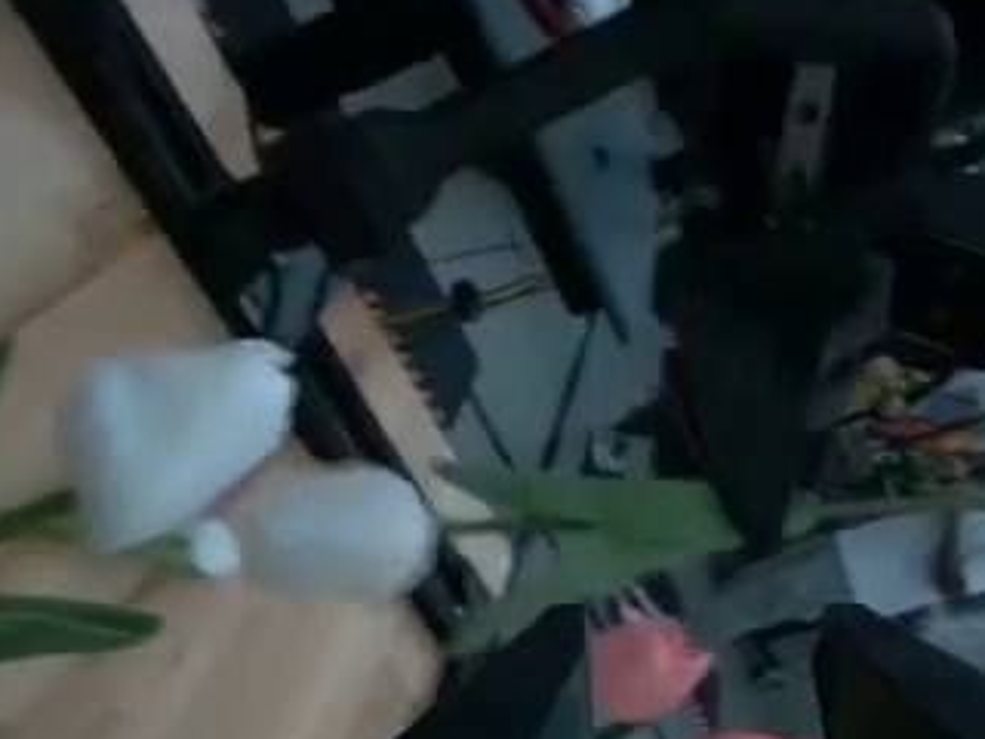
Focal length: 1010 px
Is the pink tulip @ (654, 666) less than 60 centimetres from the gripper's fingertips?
Yes.
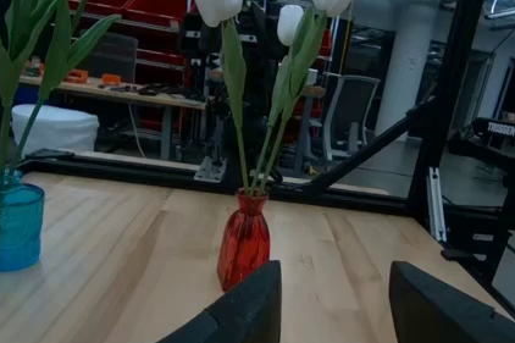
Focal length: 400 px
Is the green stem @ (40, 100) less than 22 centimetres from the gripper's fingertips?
No.
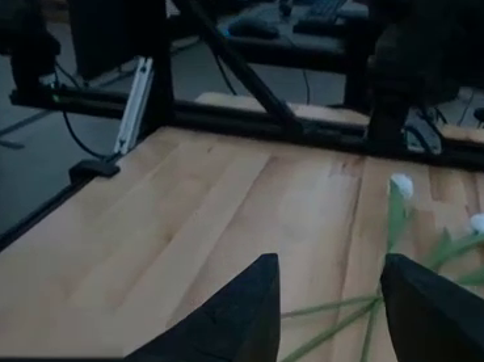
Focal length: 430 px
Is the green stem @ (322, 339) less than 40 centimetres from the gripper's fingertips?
Yes.
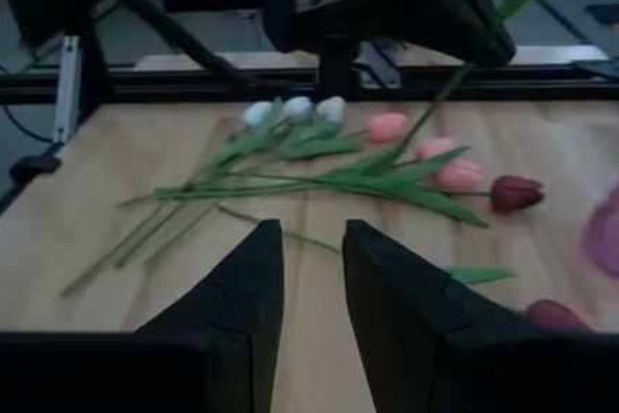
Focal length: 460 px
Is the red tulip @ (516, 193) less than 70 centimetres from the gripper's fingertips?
Yes.
